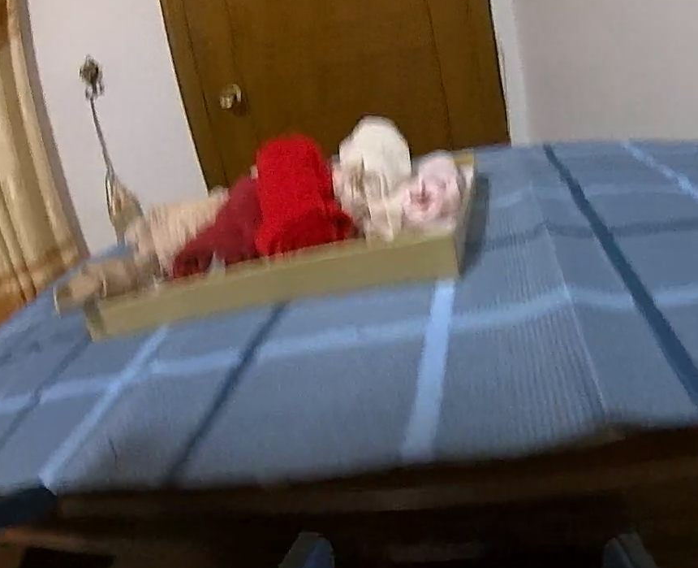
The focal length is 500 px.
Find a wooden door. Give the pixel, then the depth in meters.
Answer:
[329,15], 1.293 meters

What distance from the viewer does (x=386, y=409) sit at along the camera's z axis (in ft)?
0.733

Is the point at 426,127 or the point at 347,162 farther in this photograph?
the point at 426,127

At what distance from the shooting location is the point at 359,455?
0.199 metres

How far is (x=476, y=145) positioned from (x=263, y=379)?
135.5 cm

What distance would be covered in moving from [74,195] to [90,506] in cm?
142.5

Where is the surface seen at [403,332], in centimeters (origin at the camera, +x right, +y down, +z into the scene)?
(3.2, 2.8, 28.8)

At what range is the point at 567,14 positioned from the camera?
99.2 centimetres

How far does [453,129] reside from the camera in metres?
1.451

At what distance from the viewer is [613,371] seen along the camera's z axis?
20.4 cm

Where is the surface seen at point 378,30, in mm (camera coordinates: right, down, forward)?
(42, -745, 1324)

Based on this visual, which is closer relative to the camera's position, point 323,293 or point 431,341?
point 431,341

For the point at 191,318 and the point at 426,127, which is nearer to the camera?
the point at 191,318

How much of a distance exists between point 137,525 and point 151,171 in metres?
1.369

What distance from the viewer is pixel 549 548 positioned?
15.6 centimetres

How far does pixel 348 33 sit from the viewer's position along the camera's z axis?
1321mm

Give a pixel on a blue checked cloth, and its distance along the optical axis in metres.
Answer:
(541, 340), 0.243 metres

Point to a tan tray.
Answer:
(298, 278)

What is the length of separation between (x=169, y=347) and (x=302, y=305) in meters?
0.111

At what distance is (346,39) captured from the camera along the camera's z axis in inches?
52.24
